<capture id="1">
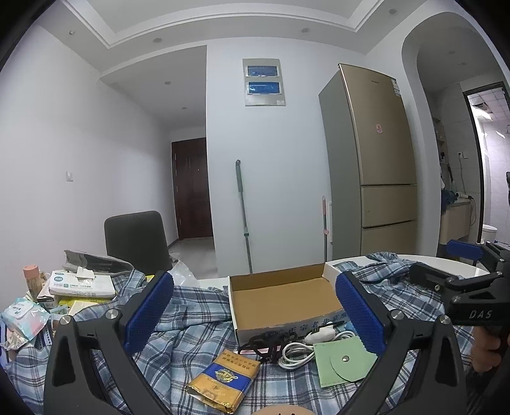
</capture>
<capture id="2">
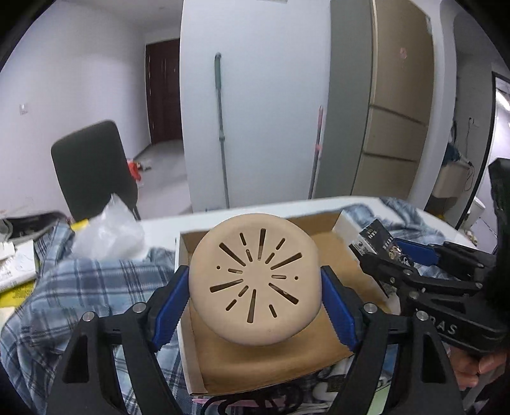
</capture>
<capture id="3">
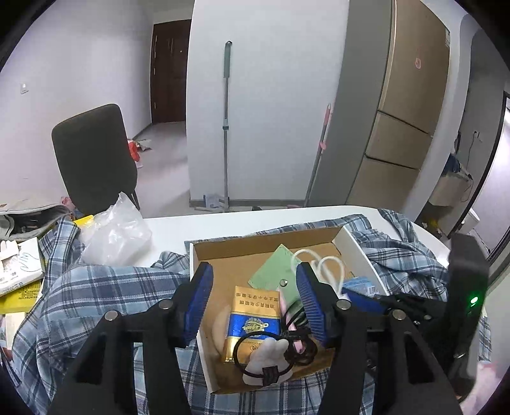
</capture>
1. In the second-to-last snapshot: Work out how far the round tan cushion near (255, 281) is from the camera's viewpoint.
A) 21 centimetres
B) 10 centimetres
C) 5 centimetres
B
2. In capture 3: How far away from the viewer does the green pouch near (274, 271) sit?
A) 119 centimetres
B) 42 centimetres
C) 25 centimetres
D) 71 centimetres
C
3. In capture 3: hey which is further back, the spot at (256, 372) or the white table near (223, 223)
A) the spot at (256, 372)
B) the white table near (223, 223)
B
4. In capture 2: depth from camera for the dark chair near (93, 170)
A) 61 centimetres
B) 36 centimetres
A
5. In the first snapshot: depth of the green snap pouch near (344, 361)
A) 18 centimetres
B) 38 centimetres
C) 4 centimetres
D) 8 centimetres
A
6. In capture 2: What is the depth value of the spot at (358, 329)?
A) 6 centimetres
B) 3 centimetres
A
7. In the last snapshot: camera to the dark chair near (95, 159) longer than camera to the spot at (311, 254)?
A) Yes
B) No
A
